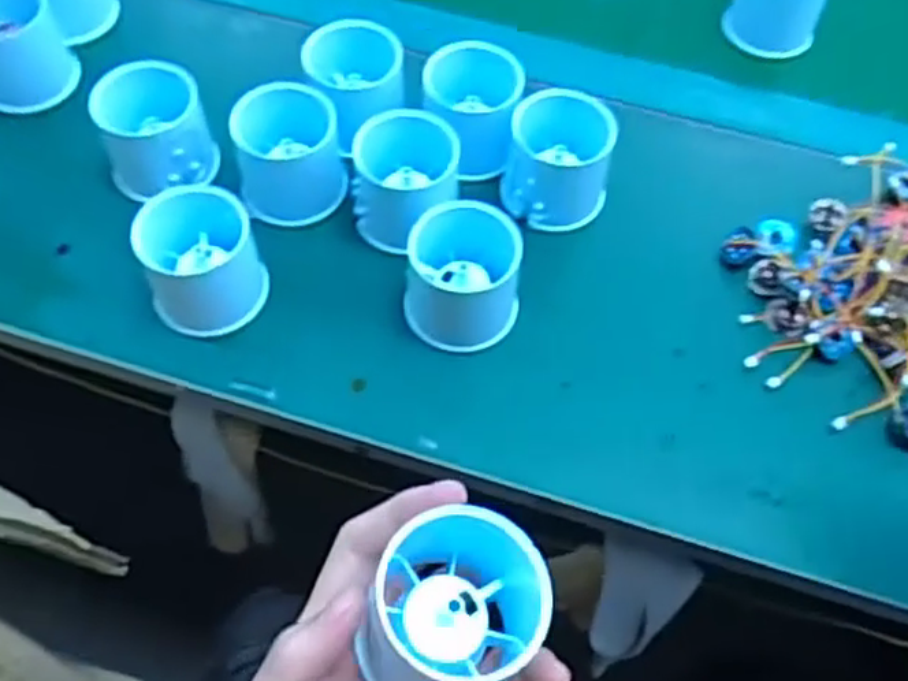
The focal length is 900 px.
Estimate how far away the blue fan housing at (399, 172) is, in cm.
46.1
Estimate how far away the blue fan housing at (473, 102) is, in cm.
48.0
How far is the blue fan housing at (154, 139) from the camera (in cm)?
47.0
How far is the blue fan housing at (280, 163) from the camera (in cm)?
47.2
